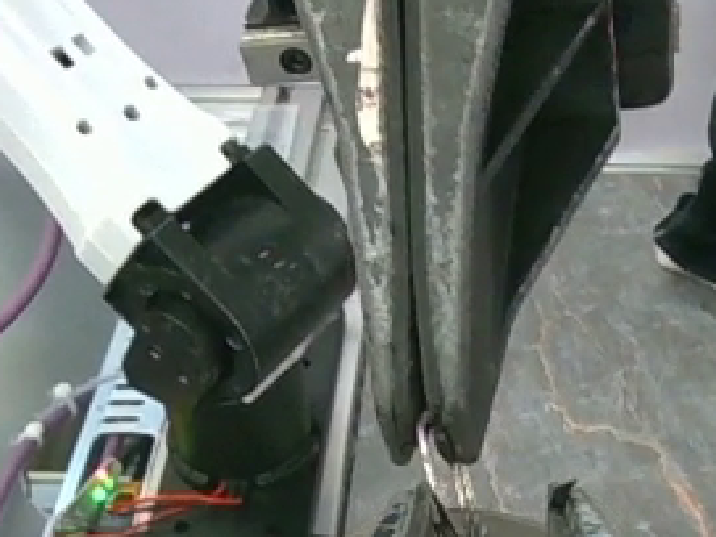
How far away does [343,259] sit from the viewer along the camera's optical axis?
45.1 centimetres

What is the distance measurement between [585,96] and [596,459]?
0.366 metres

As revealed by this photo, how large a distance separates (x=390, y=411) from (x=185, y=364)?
290mm

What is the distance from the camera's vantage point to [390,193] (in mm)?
152

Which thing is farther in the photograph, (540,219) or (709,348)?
(709,348)

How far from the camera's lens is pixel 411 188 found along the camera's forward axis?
15.2 centimetres

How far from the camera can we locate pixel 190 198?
43.0 cm

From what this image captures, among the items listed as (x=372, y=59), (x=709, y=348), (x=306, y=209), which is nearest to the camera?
(x=372, y=59)

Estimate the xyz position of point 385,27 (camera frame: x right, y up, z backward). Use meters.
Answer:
(0.004, 0.031, -0.153)

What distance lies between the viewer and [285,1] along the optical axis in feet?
0.713

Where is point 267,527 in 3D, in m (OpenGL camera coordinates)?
(-0.038, -0.112, -0.492)

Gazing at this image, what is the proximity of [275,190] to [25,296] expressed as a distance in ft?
0.589

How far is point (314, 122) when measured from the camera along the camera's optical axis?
29.12 inches

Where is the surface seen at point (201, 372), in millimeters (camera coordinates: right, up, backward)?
(-56, -39, -429)

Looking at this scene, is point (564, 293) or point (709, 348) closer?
point (709, 348)

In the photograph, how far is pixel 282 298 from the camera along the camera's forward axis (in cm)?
42.8

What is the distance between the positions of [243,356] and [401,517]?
0.985ft

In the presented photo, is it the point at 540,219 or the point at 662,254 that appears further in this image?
the point at 662,254

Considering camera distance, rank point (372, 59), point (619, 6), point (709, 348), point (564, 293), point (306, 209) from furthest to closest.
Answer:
1. point (564, 293)
2. point (709, 348)
3. point (306, 209)
4. point (619, 6)
5. point (372, 59)

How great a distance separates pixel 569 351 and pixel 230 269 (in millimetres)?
217

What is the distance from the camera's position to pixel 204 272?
1.363ft

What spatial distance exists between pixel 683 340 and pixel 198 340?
0.269 meters

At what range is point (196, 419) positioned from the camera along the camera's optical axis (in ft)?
1.564
